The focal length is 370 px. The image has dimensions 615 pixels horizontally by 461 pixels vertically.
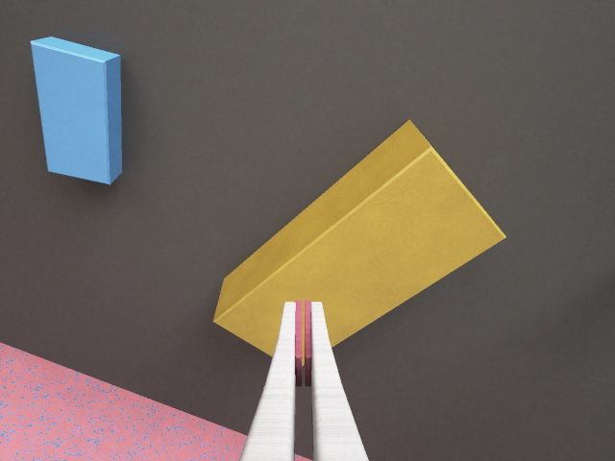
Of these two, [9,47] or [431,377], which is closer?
[9,47]

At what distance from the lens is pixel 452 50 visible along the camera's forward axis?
151 mm

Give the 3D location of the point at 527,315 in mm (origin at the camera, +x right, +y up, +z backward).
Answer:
(144, -56, -240)

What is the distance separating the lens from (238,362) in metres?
0.26

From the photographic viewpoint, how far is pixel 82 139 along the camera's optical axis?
154 mm

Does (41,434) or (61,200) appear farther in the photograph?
(41,434)

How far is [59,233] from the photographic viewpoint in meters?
0.20

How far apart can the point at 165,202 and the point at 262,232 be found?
0.171 feet

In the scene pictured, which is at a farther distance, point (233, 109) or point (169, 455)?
point (169, 455)

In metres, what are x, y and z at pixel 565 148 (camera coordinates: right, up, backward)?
(0.124, 0.039, -0.176)

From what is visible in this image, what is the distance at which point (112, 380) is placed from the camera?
0.27 metres

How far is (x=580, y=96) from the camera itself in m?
0.16

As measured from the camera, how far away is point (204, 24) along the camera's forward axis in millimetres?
144

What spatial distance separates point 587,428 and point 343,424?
365 mm

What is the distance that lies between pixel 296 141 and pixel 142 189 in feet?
0.27

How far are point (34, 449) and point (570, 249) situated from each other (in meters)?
0.61

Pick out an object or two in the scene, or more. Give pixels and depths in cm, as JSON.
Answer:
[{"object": "block", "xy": [360, 246], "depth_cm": 16.3}]

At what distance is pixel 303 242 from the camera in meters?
0.17
